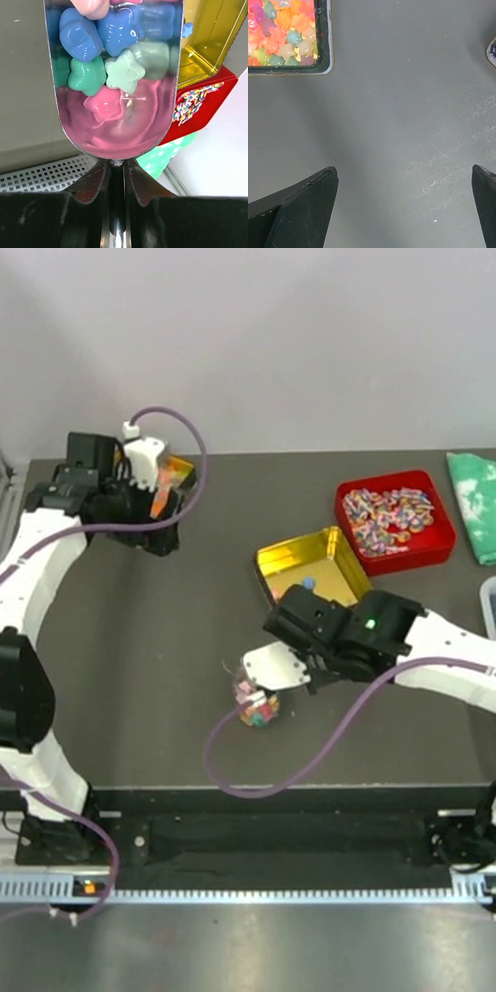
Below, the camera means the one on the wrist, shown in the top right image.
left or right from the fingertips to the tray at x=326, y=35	left
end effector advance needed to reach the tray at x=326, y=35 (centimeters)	19
